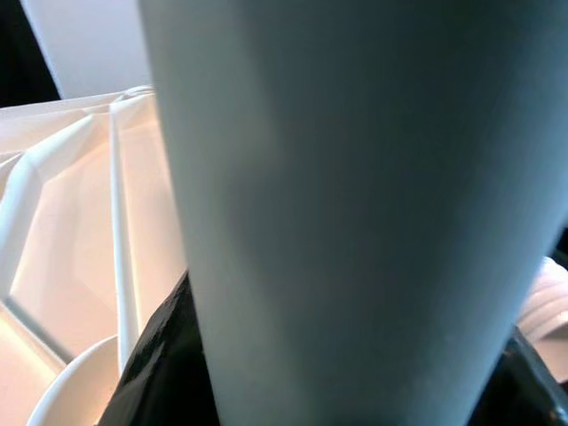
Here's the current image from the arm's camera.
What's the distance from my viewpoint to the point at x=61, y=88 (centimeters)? 54.6
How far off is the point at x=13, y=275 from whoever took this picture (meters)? 0.195
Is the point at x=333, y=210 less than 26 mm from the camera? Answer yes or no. No
